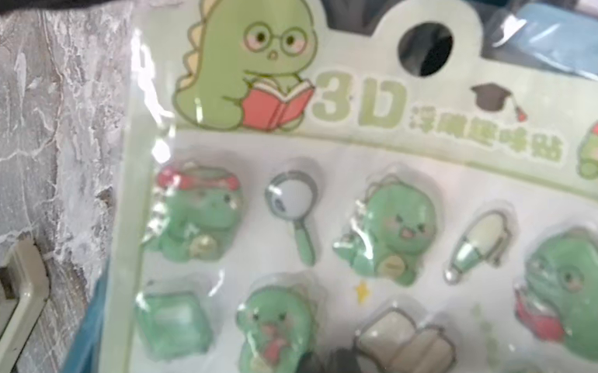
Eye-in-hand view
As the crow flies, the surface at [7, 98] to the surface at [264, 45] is 283 millimetres.
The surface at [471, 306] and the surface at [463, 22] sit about 44 millimetres from each other.
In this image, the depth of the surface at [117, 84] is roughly 233 millimetres.
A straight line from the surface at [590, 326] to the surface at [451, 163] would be 32 millimetres long.
